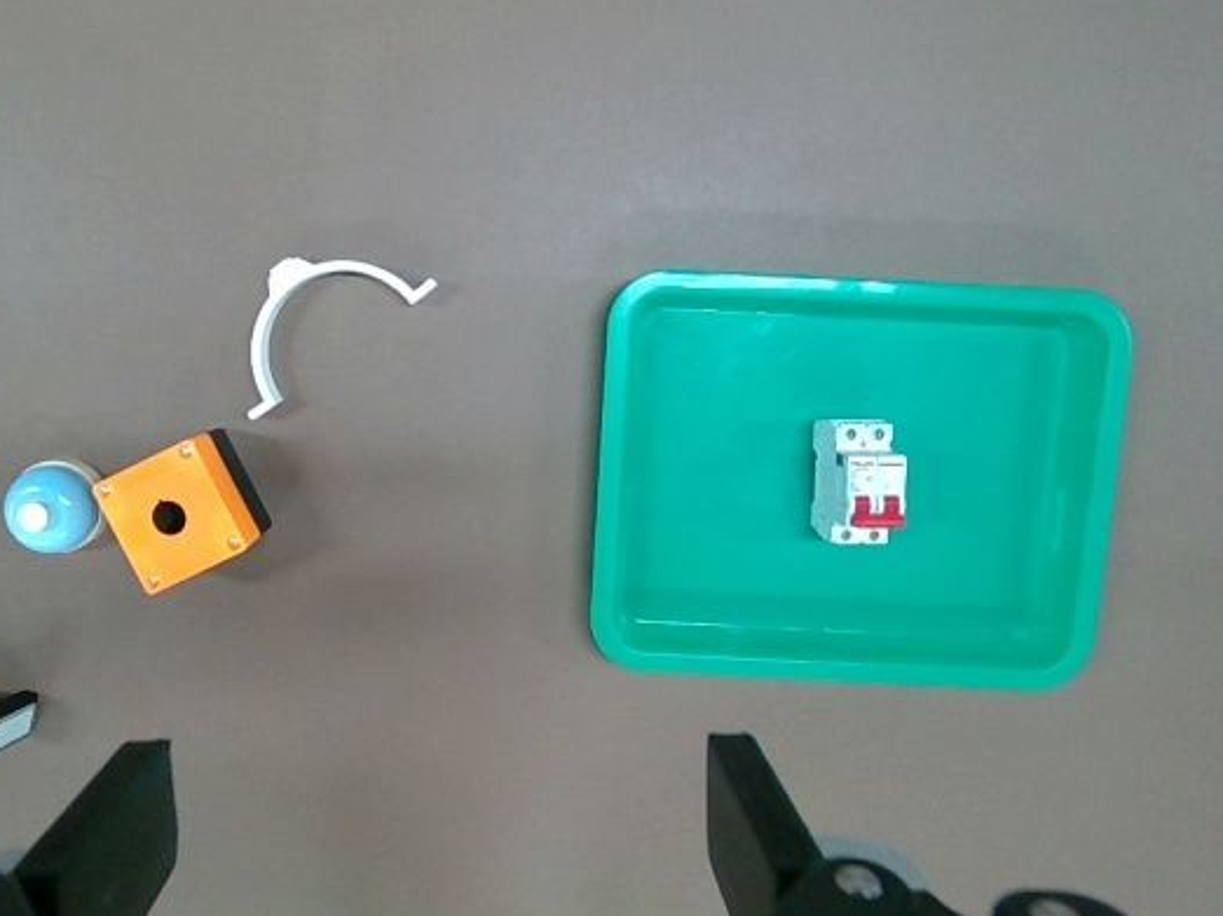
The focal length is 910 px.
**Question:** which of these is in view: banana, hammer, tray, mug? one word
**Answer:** Tray

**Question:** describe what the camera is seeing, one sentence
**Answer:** A two-fingered black gripper is over a grey-brown surface with a green tray holding a white breaker with a red switch, and to the left a white curved clip, an orange box with a hole, a blue rounded object and part of a dark item at the edge.

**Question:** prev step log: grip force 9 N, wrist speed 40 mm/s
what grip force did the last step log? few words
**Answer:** 9 N

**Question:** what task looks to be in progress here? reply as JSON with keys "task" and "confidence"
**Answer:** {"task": "sorting or placing small parts with a gripper, possibly into a tray", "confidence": "medium"}

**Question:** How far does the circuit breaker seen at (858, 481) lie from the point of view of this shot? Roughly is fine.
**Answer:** 54 centimetres

